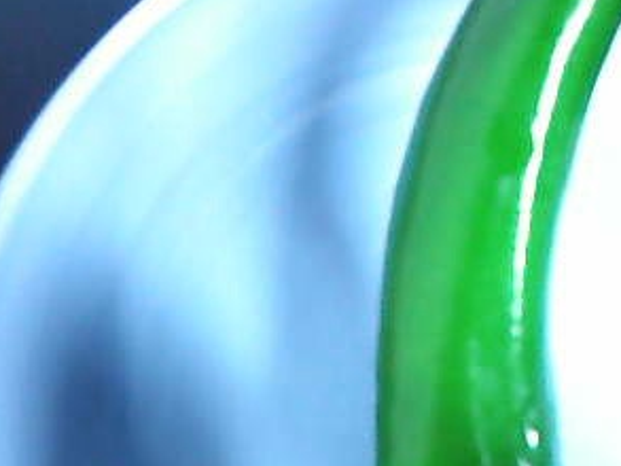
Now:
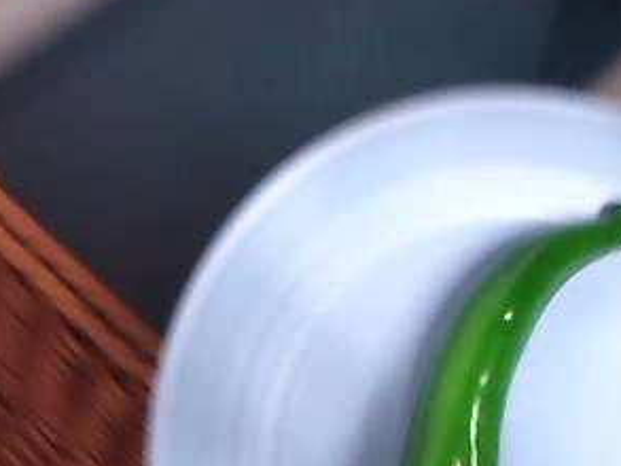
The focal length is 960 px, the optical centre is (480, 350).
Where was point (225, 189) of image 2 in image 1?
[85, 32]
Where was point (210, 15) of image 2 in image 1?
out of view
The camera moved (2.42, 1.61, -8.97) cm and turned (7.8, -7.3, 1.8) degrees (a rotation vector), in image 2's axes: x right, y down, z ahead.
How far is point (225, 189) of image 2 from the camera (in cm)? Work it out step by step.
In image 1: (85, 32)
Lens distortion: small
Without the rotation = (85, 32) rotated by (-7.8, 7.3, -1.8) degrees = (225, 191)
Disparity in y = 191 - 189 = 2 px, too small to triangulate
Depth: about 36.1 cm
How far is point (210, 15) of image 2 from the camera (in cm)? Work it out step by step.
In image 1: out of view, so can't triangulate
Depth: about 38.6 cm
